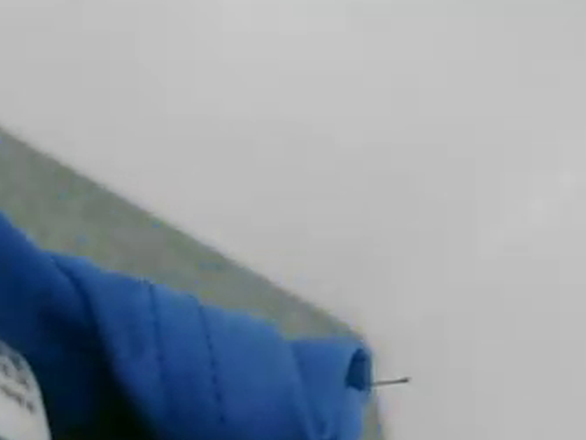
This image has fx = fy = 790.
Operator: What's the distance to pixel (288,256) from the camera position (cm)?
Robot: 83
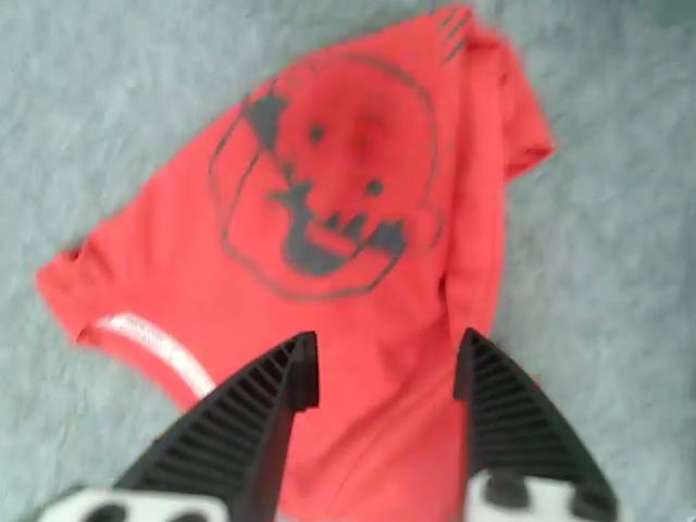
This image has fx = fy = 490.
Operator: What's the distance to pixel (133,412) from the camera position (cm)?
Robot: 30
